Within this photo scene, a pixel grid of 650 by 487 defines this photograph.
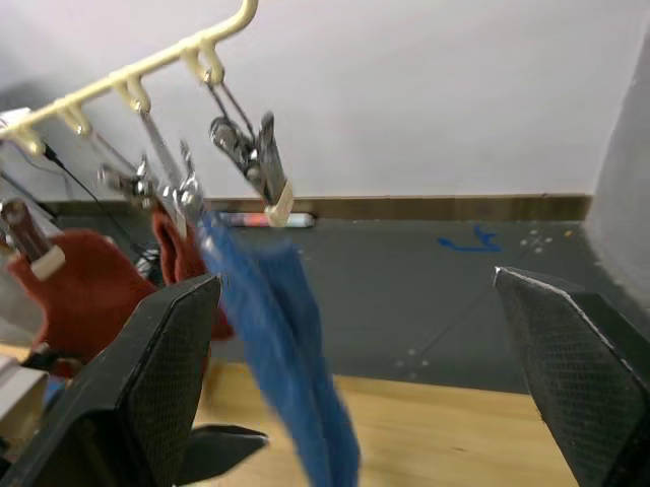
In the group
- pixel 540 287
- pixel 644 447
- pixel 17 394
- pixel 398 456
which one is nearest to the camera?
pixel 644 447

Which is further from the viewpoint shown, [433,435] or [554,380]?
[433,435]

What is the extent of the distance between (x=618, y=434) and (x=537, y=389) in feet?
0.077

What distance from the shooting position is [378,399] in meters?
0.298

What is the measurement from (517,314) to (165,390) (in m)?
0.079

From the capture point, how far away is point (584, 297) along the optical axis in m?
0.075

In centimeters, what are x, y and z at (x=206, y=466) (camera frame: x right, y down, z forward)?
(-6.0, 11.6, 20.1)

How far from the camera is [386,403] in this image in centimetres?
29.4

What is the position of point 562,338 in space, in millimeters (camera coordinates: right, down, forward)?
(46, 19, 76)

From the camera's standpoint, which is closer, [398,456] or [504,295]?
[504,295]

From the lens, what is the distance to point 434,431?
27.2cm

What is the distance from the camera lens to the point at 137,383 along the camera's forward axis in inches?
2.39

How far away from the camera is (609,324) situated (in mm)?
69

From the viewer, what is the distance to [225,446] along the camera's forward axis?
0.657ft

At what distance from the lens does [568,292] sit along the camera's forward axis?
3.01 inches

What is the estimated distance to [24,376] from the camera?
0.543ft

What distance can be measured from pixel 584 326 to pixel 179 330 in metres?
0.074

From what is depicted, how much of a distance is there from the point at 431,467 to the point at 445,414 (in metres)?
0.036

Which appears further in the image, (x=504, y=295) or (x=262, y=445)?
(x=262, y=445)

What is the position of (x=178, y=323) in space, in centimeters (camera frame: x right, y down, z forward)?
(-2.8, 1.6, 7.6)

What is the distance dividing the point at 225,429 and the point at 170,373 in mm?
155

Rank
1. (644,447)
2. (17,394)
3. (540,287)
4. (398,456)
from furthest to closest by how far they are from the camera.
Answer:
(398,456)
(17,394)
(540,287)
(644,447)
